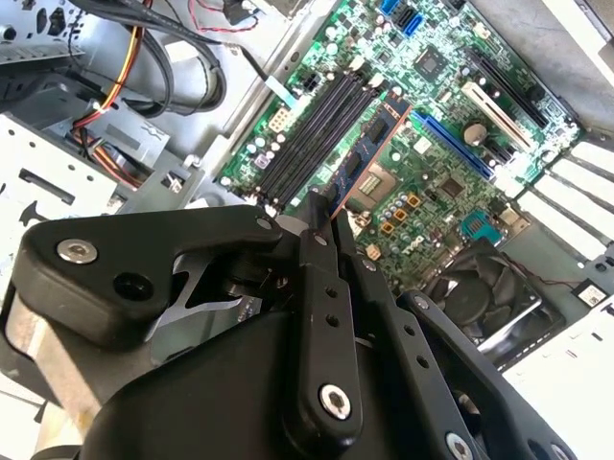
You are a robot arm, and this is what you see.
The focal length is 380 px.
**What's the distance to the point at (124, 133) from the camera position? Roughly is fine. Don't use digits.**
Two hundred ninety millimetres.

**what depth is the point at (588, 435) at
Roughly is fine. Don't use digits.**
Five hundred eighty-six millimetres.

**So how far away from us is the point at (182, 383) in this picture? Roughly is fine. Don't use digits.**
Sixty millimetres.

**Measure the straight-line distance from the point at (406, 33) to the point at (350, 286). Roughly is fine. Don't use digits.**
Two hundred sixty-one millimetres.

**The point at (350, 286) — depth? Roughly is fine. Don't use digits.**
One hundred fourteen millimetres.

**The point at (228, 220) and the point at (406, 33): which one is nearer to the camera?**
The point at (228, 220).

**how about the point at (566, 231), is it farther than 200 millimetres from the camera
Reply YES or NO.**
YES.

